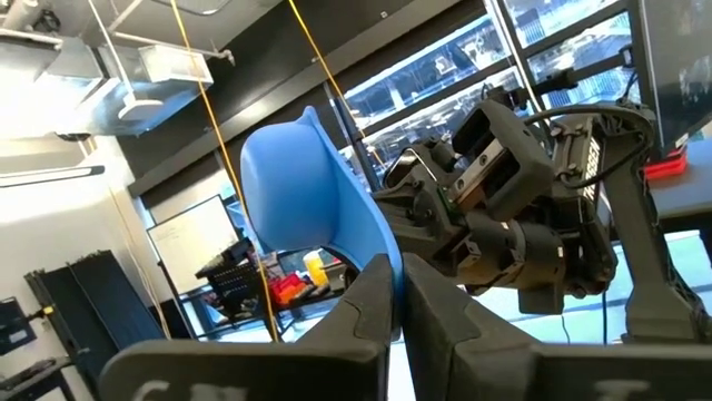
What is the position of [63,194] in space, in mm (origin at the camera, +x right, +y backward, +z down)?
(-3162, -3814, -103)

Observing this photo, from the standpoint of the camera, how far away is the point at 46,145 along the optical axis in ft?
11.834

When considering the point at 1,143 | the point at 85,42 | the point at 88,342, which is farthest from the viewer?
the point at 88,342

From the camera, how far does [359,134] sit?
3447 millimetres

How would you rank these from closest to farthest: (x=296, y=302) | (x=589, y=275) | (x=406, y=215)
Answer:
(x=406, y=215) → (x=589, y=275) → (x=296, y=302)

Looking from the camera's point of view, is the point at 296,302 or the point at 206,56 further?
the point at 206,56

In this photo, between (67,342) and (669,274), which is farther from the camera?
(67,342)

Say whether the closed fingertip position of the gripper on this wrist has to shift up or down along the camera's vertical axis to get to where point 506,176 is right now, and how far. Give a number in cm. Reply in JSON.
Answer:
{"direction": "up", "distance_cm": 3.4}

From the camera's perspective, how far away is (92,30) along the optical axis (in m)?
2.625

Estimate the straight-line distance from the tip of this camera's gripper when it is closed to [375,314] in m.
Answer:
0.042

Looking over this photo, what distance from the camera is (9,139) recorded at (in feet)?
10.977

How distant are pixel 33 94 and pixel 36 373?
6.225 ft

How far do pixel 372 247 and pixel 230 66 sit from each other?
395.8cm

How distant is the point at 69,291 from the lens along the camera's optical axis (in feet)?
11.973

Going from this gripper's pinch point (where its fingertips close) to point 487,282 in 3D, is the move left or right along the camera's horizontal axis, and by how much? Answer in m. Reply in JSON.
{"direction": "right", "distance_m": 0.080}

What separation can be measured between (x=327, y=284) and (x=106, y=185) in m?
3.452

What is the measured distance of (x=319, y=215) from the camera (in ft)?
0.474

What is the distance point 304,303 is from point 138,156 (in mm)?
3224

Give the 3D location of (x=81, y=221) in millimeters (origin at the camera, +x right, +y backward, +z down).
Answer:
(-3035, -3898, 187)

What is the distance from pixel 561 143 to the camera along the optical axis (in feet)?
1.298

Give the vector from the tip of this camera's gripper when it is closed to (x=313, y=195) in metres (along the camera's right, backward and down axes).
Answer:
(-0.028, -0.033, -0.022)

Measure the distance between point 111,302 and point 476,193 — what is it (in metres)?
4.765

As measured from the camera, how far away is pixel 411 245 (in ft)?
0.673

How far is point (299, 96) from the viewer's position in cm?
347.4

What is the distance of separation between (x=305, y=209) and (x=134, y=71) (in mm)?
3505

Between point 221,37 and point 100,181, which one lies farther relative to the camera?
point 100,181

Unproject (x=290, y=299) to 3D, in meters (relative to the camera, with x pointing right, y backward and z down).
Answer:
(-0.434, -2.292, 0.605)
